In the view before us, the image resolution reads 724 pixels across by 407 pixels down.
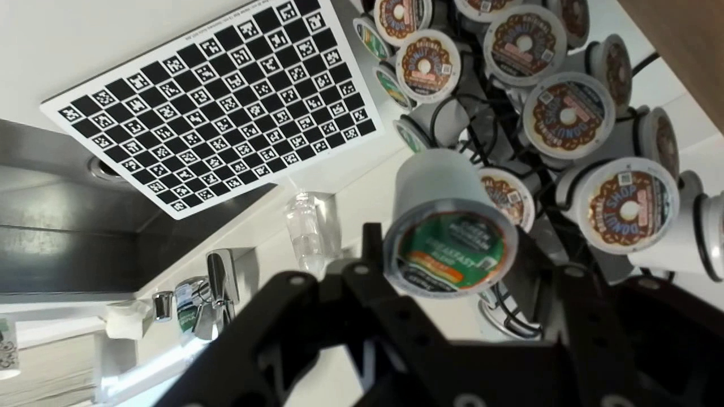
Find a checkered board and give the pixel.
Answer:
(220, 113)

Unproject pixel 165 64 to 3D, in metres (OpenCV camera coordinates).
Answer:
(-0.187, -0.133, 0.389)

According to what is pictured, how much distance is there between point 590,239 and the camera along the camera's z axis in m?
0.216

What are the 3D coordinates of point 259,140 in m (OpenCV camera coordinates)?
(-0.119, -0.074, 0.472)

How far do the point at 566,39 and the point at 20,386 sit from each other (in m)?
1.367

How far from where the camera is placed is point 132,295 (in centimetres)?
94.0

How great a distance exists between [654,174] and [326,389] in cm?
70.4

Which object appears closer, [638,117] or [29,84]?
[638,117]

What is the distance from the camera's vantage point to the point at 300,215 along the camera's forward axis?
72.0cm

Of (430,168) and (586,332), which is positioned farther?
(430,168)

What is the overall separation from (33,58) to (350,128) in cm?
29.9

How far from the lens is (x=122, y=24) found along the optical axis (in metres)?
0.355

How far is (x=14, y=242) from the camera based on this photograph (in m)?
0.838

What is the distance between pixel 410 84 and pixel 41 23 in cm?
30.2

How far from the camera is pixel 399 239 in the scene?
0.468 ft

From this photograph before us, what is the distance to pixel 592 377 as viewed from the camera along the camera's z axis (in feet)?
0.245

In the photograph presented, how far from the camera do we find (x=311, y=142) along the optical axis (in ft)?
1.605

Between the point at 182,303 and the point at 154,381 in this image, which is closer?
the point at 182,303
